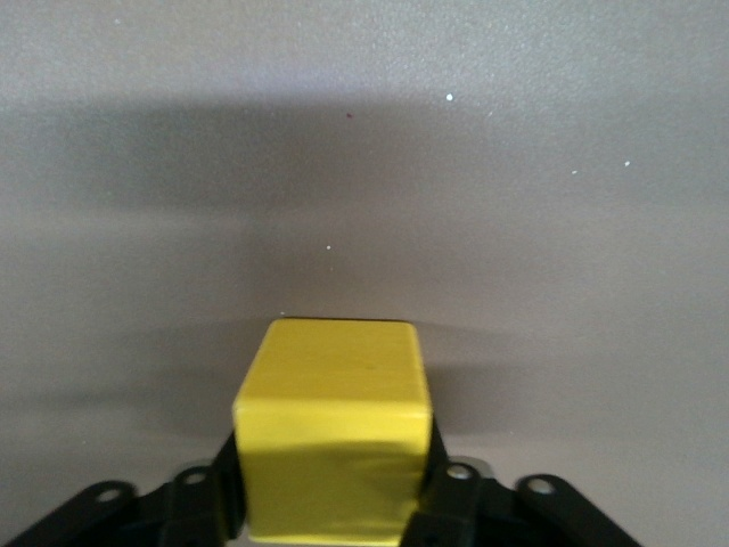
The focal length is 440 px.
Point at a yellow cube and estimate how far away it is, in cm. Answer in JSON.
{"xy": [333, 410], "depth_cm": 11.7}
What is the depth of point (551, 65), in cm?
12.6
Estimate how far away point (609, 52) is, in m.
0.12
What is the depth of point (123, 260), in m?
0.15
